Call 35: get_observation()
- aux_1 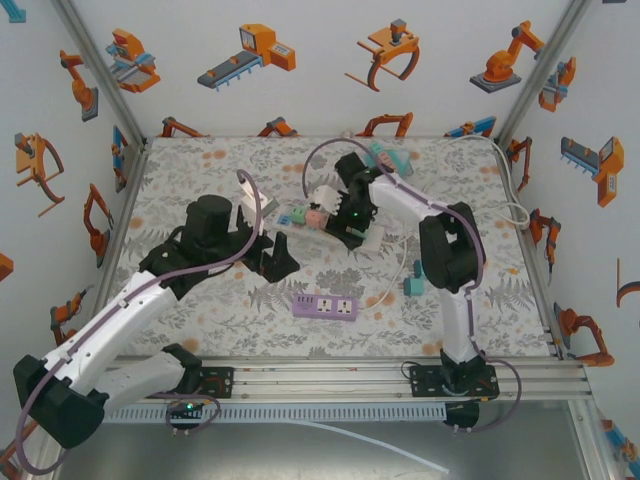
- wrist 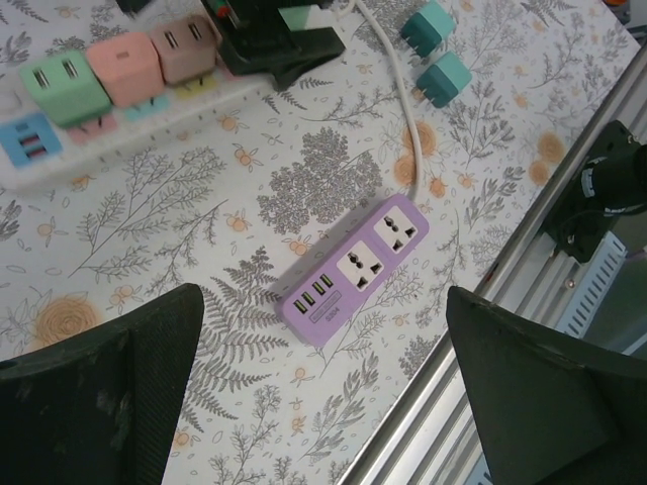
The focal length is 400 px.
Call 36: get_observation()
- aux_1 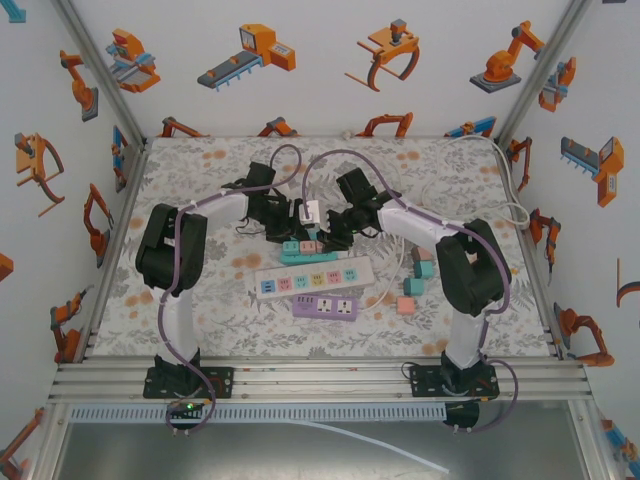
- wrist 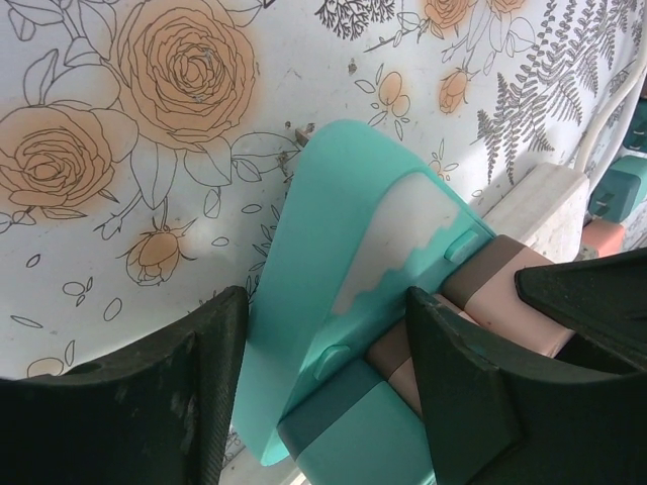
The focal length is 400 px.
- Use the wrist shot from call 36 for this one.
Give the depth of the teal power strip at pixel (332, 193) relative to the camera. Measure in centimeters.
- about 10.6 cm
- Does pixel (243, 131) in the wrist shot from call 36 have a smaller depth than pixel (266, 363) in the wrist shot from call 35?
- yes
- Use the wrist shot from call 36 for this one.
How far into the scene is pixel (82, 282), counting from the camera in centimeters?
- about 11.5 cm
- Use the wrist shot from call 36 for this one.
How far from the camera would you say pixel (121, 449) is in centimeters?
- about 6.3 cm
